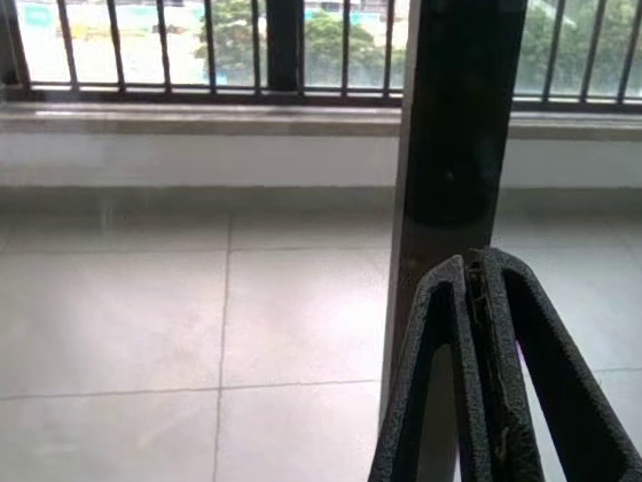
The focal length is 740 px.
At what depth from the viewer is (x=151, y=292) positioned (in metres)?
1.701

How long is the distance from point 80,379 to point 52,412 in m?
0.092

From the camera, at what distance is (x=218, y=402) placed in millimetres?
1444

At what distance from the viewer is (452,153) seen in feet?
1.934

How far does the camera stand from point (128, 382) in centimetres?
147.9

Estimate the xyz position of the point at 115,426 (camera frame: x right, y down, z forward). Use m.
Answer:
(-0.374, 0.344, 1.392)

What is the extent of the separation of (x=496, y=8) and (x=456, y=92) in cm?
6.7

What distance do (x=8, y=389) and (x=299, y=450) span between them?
57.2 cm

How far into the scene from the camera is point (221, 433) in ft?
4.547

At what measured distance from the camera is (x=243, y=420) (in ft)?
4.620

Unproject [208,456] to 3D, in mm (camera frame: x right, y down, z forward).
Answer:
(-200, 390, 1341)

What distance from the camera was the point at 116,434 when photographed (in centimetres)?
137.8

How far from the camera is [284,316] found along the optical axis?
1655 mm

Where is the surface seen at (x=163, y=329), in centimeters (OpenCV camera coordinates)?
(-32.6, 19.1, 160.1)

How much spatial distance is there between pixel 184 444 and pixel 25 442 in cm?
27.6

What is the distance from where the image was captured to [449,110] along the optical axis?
57.2 cm
